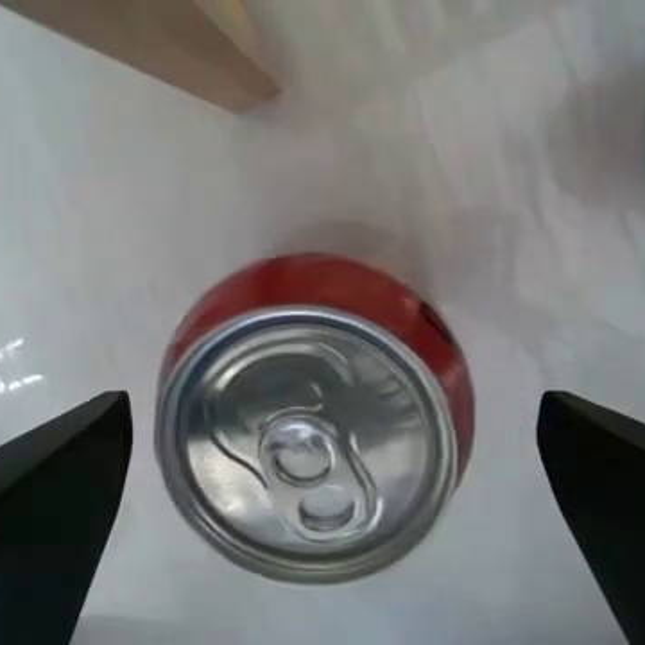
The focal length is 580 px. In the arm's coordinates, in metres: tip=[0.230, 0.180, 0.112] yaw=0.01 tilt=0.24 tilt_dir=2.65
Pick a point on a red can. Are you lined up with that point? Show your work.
Red can: at (318, 439)
Where the gripper would land: (344, 419)
Gap right in the image ~ -0.003 m
Gap up in the image ~ 0.002 m
Image right, in the arm's axes = (cos(yaw), sin(yaw)) = (cos(0.01), sin(0.01)) = (1.000, 0.010)
Image up, in the arm's axes = (-sin(yaw), cos(yaw)) = (-0.010, 1.000)
Move = gap right * image right + gap up * image up = -0.003 * (1.000, 0.010) + 0.002 * (-0.010, 1.000) = (-0.003, 0.002) m
New position = tip + move = (0.230, 0.180) + (-0.003, 0.002) = (0.227, 0.182) m
Distance to move = sqrt((-0.003)**2 + 0.002**2) = 0.004 m
Lined up (within 0.02 m)? 0.004 < 0.02, so yes
